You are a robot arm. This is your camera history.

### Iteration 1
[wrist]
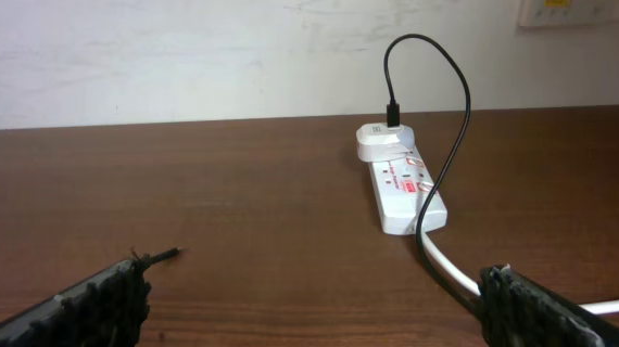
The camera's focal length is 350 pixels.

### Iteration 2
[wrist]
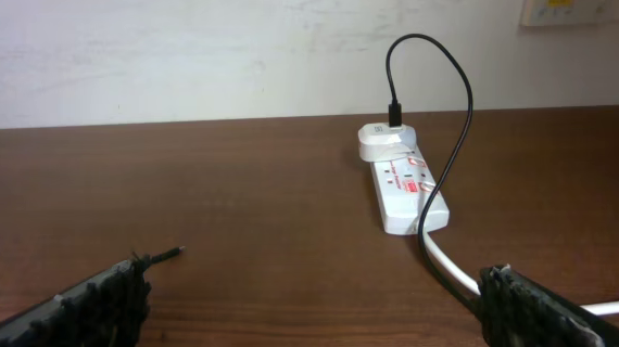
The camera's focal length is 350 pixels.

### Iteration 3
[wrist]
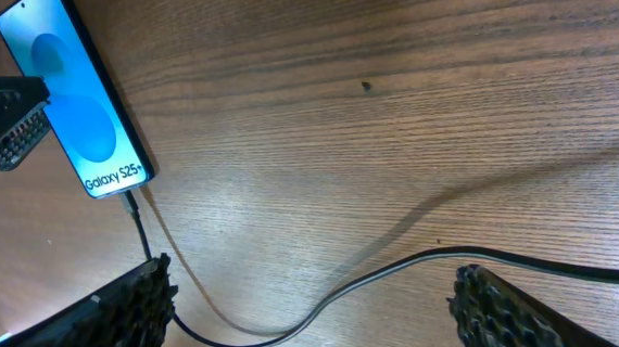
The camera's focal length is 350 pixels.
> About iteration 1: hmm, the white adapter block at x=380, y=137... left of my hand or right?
Looks like right.
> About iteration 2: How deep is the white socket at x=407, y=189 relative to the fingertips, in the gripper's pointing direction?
10.0 inches from the fingertips.
